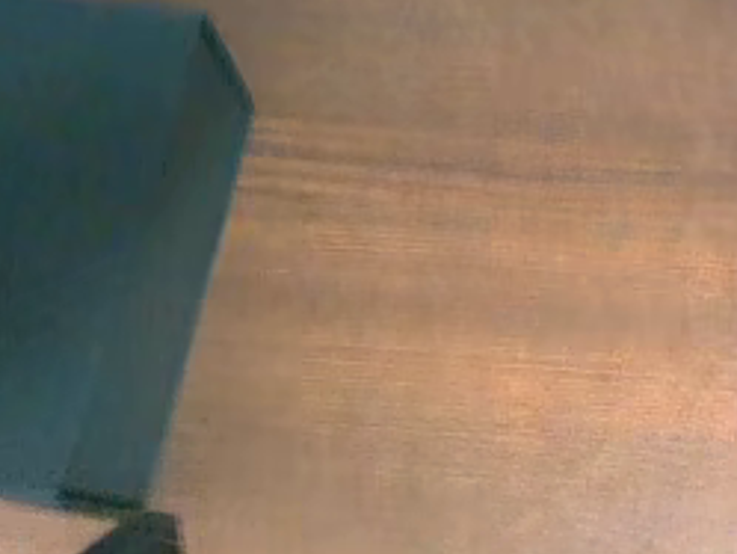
Note to self: check how much farther the spot at pixel (x=605, y=202) is from the camera than the spot at pixel (x=102, y=211).
Estimated 64 mm.
